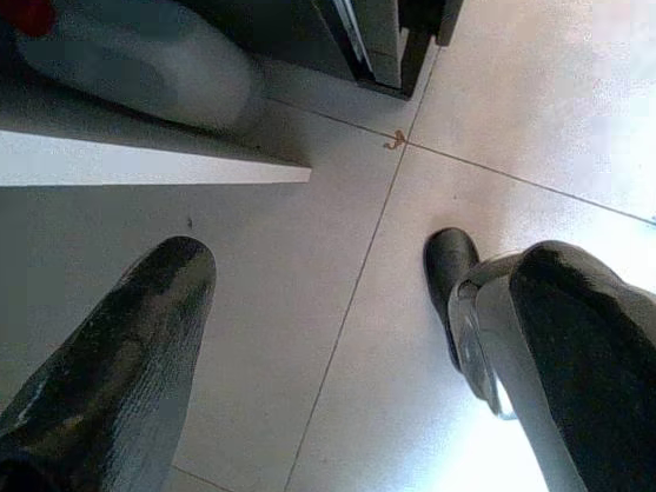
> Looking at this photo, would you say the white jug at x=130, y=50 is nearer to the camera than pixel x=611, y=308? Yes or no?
no
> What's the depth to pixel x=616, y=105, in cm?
The z-distance from the camera to pixel x=616, y=105 is 58.2 centimeters.
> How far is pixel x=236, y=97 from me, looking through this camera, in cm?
In this image, the depth of pixel x=236, y=97 is roughly 54.2 centimeters.
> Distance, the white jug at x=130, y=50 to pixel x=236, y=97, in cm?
The segment joining the white jug at x=130, y=50 and pixel x=236, y=97 has a length of 13.7 centimeters.
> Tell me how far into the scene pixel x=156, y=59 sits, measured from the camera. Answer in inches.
The range from the camera to pixel x=156, y=59 is 16.8 inches.
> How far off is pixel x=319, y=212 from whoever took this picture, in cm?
Pixel x=319, y=212 sits 64.5 centimeters from the camera.
